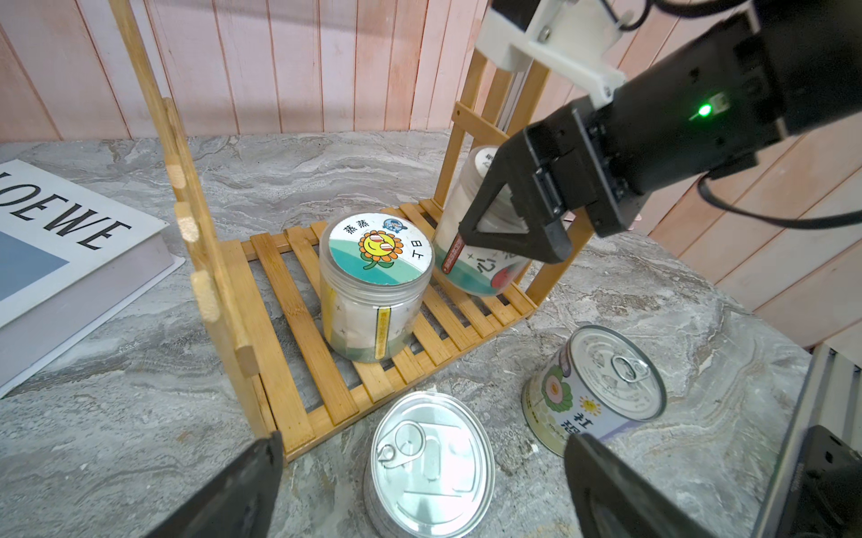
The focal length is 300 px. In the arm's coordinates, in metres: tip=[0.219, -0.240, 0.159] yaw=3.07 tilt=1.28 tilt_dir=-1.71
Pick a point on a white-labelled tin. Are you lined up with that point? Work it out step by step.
White-labelled tin: pixel (597, 391)
Spot straight below the gripper: (387, 508)
Gap right in the picture: about 0.139 m
Gap up in the picture: about 0.064 m
Picture right, in the arm's axes = (cos(yaw), sin(yaw)) = (cos(3.07), sin(3.07)) = (-0.997, 0.072)
Picture up, in the arm's axes = (-sin(yaw), cos(yaw)) = (-0.072, -0.997)
Move = gap right * picture right + gap up * picture up = 0.139 * (-0.997, 0.072) + 0.064 * (-0.072, -0.997) = (-0.143, -0.054) m
Target = tip + move = (0.219, -0.240) + (-0.143, -0.054) = (0.076, -0.294) m
Distance to move = sqrt((-0.143)^2 + (-0.054)^2) = 0.153 m
Lined up (within 0.02 m)? 0.153 >= 0.02, so no
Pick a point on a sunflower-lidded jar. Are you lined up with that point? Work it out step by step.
Sunflower-lidded jar: pixel (375, 251)
Spot straight below the gripper: (387, 508)
Gap right in the picture: about -0.025 m
Gap up in the picture: about 0.127 m
Picture right, in the arm's axes = (cos(yaw), sin(yaw)) = (cos(3.07), sin(3.07)) = (-0.997, 0.072)
Picture up, in the arm's axes = (-sin(yaw), cos(yaw)) = (-0.072, -0.997)
Move = gap right * picture right + gap up * picture up = -0.025 * (-0.997, 0.072) + 0.127 * (-0.072, -0.997) = (0.016, -0.128) m
Target = tip + move = (0.219, -0.240) + (0.016, -0.128) = (0.235, -0.368) m
Distance to move = sqrt(0.016^2 + (-0.128)^2) = 0.129 m
Lined up (within 0.02 m)? 0.129 >= 0.02, so no
